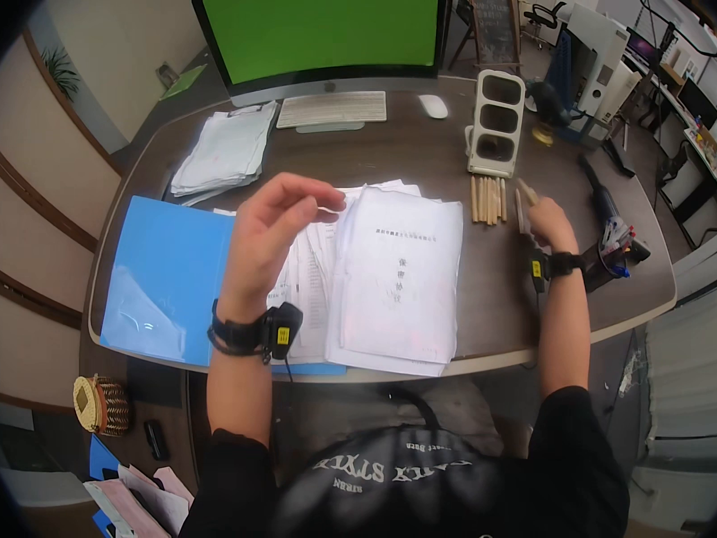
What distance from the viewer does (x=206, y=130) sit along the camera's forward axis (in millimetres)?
655

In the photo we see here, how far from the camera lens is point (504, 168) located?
20.35 inches

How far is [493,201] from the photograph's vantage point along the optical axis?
1.663 ft

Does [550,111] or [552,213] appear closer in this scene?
[552,213]

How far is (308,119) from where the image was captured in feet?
2.09

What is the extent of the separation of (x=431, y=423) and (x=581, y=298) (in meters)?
0.36

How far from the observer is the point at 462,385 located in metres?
0.53

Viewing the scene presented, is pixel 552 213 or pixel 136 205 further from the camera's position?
pixel 136 205

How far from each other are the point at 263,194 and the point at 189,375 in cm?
57.8

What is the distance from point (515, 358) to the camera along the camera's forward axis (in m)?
0.43

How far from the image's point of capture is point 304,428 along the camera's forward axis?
522 millimetres

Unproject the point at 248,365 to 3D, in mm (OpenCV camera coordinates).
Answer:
(-126, 109, 285)

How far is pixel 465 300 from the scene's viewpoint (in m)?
0.46

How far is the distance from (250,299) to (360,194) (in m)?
0.31

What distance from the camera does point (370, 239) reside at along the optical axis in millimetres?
490

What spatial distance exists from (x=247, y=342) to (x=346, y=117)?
58.8 centimetres

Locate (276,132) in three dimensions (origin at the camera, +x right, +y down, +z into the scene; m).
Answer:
(-0.220, -0.360, 0.644)

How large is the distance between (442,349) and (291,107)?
0.70m

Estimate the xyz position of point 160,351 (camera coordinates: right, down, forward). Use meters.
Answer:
(-0.371, 0.151, 0.401)

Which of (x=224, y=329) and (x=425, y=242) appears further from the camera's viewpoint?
(x=425, y=242)

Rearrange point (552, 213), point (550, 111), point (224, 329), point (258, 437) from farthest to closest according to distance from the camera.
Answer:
point (550, 111), point (552, 213), point (258, 437), point (224, 329)

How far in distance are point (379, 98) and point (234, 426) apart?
0.78 meters

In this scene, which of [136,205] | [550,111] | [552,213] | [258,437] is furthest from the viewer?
[550,111]
